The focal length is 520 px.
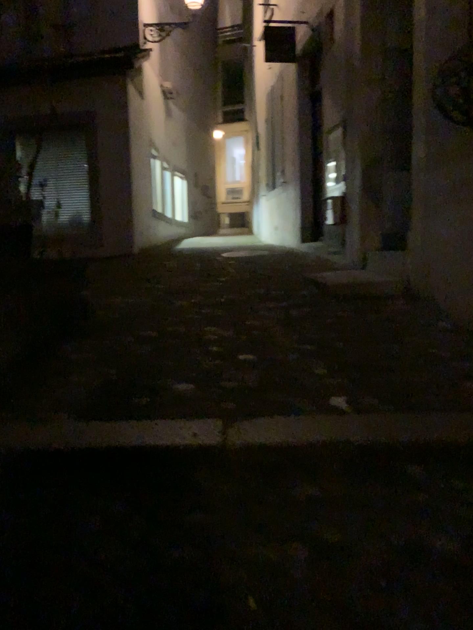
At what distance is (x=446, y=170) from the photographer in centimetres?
362

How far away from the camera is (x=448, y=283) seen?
11.9ft

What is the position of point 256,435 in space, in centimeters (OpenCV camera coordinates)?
(8, 51, 211)

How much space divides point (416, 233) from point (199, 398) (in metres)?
2.53

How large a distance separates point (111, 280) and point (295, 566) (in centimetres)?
372

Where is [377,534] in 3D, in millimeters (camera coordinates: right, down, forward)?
(445, 712, 1648)

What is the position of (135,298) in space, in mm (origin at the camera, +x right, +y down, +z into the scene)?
(-814, -84, 4262)

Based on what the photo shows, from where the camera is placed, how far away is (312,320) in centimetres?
369

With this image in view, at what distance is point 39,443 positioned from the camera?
6.73 feet

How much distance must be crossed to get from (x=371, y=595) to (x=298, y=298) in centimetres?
302

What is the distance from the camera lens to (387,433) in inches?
84.4

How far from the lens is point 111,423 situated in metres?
2.20

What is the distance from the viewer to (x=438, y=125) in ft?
12.1

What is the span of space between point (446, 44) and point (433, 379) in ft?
7.95

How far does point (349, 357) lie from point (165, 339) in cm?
113

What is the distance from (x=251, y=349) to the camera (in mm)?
3121

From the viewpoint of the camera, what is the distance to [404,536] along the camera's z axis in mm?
1638
